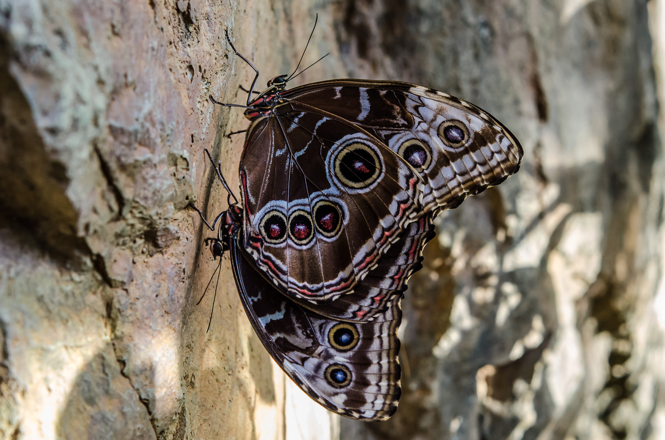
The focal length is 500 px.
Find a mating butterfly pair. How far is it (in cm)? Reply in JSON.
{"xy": [348, 223], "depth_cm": 12.9}
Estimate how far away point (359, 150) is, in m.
0.13
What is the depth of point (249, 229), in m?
0.12
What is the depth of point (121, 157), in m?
0.09
